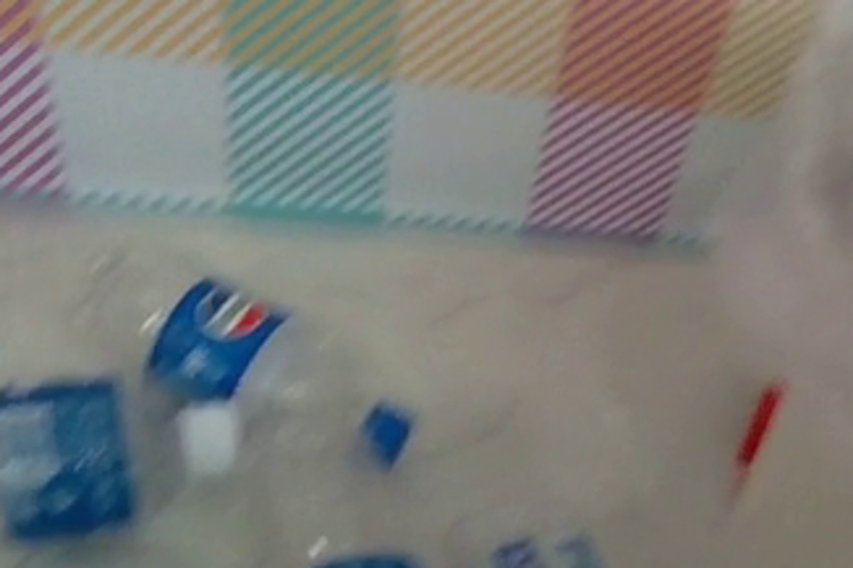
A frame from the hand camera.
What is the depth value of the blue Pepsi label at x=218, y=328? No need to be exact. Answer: 0.44 metres
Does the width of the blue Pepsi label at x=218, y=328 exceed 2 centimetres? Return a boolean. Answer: True
